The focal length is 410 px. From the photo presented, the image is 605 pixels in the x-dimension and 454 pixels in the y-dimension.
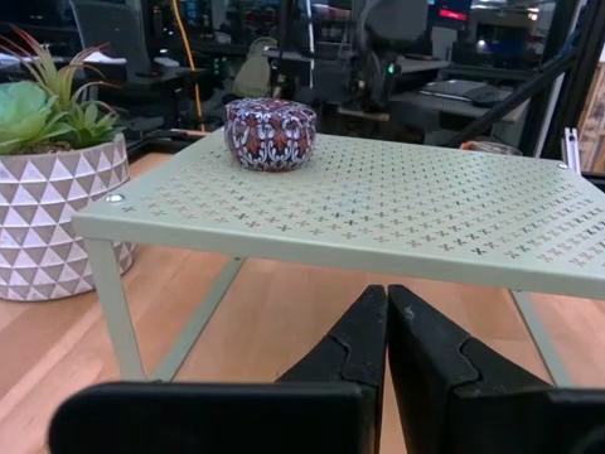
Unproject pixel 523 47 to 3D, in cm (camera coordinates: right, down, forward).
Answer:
(150.4, -122.6, 263.0)

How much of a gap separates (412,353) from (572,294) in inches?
5.67

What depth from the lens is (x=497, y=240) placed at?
19.8 centimetres

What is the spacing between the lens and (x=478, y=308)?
36.7 cm

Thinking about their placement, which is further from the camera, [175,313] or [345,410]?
[175,313]

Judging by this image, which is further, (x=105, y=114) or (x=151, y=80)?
(x=151, y=80)

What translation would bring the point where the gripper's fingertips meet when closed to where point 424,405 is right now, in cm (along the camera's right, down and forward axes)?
(-0.1, 1.1, -3.9)

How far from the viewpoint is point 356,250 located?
183 millimetres

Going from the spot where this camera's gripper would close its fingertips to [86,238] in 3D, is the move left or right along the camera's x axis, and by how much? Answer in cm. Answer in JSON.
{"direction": "left", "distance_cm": 12.5}

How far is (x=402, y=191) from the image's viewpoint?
9.83 inches

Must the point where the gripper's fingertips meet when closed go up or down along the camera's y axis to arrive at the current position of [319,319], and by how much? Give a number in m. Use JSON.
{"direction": "down", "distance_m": 0.059}

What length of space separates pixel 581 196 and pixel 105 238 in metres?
0.295

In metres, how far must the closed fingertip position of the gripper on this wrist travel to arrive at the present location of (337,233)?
0.088

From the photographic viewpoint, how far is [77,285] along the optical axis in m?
0.364

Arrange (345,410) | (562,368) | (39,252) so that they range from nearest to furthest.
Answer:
(345,410), (562,368), (39,252)

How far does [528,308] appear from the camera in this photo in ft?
1.210

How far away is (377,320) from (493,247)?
0.136 m

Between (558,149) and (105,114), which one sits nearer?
(105,114)

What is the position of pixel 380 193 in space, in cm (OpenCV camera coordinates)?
(4.7, -2.0, 24.5)

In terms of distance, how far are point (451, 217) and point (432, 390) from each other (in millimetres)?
171

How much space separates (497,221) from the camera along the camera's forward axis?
21.8cm

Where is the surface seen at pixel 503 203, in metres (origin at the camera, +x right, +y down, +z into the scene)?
(0.125, -0.015, 0.243)

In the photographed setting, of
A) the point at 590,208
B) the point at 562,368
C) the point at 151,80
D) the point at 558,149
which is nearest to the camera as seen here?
the point at 590,208

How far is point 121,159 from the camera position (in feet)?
1.167

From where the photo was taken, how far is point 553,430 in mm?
33

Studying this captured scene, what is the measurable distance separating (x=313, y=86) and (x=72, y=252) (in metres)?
0.320

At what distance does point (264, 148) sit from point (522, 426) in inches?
9.18
